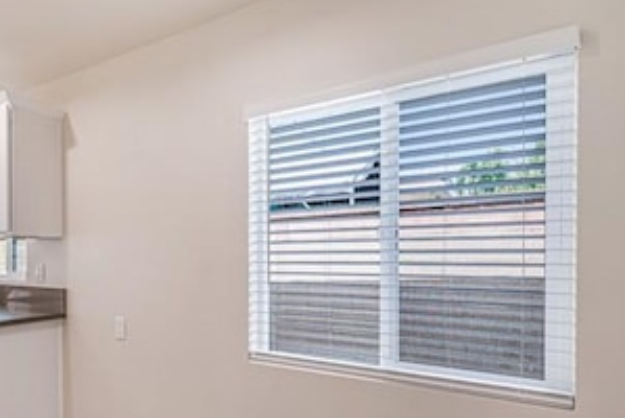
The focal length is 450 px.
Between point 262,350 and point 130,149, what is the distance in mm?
1312

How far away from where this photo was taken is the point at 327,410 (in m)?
1.74

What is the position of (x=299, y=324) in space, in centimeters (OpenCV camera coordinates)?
(-7, 52, 189)

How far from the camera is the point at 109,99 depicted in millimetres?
2527

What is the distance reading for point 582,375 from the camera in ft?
4.60

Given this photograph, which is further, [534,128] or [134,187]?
[134,187]

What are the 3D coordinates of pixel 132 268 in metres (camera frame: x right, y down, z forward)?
(-0.99, 0.34, 2.31)

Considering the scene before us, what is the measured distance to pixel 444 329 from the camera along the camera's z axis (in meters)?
1.62

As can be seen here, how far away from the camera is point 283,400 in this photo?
72.2 inches

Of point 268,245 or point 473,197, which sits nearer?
point 473,197

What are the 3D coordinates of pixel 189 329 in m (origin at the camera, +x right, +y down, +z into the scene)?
(-0.63, 0.61, 2.10)

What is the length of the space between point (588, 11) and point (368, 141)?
0.75 meters

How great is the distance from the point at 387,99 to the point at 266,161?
0.58 meters

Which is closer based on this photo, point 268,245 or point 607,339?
point 607,339

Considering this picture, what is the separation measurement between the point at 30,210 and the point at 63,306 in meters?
0.62

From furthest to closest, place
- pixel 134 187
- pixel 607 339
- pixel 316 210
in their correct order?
pixel 134 187
pixel 316 210
pixel 607 339

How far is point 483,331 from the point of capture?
1.57m

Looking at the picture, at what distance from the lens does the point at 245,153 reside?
2031 millimetres

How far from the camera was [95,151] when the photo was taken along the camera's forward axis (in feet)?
8.35

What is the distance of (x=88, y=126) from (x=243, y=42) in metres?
1.15

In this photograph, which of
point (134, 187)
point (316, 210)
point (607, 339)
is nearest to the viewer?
point (607, 339)

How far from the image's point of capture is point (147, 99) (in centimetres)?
238

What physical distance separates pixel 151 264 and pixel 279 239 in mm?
758
